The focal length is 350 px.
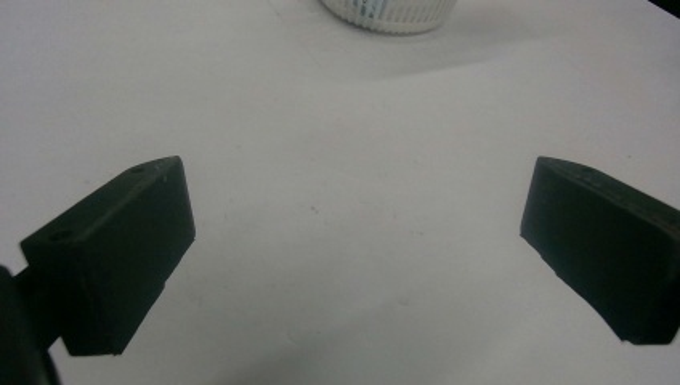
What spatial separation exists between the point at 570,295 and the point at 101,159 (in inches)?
9.62

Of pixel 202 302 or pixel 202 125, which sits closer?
pixel 202 302

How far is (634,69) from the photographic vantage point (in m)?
0.350

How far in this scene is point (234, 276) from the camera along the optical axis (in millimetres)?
148

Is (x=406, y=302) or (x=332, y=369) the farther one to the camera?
(x=406, y=302)

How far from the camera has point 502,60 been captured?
0.304 metres

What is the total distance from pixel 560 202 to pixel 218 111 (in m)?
0.178

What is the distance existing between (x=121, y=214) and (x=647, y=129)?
1.240ft

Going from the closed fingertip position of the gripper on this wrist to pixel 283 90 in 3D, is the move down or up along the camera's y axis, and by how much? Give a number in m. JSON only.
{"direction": "up", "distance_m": 0.061}

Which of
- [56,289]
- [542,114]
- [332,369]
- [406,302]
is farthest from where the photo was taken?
[542,114]

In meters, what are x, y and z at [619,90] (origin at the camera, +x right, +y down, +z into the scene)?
(0.258, -0.094, 0.319)

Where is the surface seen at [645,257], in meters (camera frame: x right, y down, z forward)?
(0.056, 0.012, 0.063)

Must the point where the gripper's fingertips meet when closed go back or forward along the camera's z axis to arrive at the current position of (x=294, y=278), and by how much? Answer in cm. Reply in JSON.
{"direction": "forward", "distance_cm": 4.6}

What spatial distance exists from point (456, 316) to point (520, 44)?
0.942ft

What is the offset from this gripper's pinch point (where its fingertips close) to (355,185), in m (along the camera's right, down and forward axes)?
(0.003, 0.001, 0.083)

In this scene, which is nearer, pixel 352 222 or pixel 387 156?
pixel 352 222

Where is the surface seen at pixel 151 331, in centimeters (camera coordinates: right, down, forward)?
(-7.1, 5.2, 13.0)

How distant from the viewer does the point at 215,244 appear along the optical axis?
0.507 feet

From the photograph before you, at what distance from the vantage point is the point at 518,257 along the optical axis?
185 mm

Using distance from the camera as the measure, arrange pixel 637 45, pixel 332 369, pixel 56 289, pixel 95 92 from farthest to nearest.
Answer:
pixel 637 45, pixel 95 92, pixel 332 369, pixel 56 289

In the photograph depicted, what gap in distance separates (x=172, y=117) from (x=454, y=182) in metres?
0.165

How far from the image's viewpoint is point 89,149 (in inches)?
6.65

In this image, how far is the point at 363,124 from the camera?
220 millimetres

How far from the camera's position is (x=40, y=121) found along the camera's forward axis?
0.173m

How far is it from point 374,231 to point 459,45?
8.44 inches

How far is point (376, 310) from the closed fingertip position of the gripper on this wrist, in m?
0.073

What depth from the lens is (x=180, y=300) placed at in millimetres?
138
